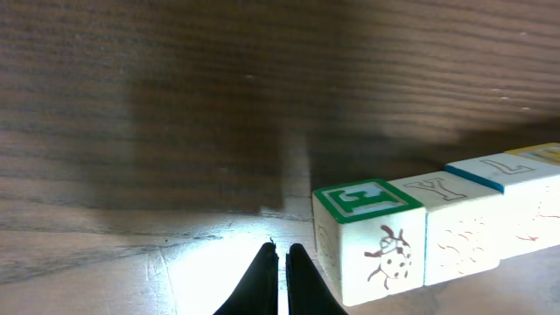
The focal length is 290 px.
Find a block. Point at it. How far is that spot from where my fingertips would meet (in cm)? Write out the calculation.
Where the fingertips would meet: pixel (279, 258), depth ≈ 9.5 cm
Block: pixel (368, 217), depth ≈ 8.6 cm
Forward = object depth - fingertip depth = 8.6 - 9.5 = -0.9 cm
Right of the fingertips ≈ 2.7 cm
Down from the fingertips ≈ -1.6 cm
Distance = √(forward² + right² + down²) = √((-0.9)² + 2.7² + (-1.6)²) = 3.3 cm
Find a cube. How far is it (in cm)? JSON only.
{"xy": [521, 176], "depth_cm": 10.0}
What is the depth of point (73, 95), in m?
0.087
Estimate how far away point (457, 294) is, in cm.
14.4
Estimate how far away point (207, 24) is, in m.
0.090
